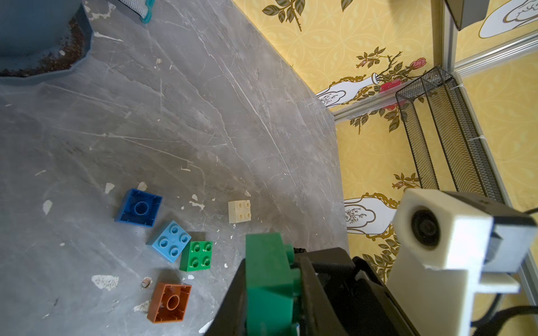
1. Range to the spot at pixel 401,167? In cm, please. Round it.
About 69cm.
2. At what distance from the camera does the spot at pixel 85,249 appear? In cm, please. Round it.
About 17cm.
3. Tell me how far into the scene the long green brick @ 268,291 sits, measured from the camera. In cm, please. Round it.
About 7cm.
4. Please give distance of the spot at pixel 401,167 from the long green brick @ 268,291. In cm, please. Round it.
About 79cm.
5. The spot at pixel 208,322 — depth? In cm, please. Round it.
About 24cm.
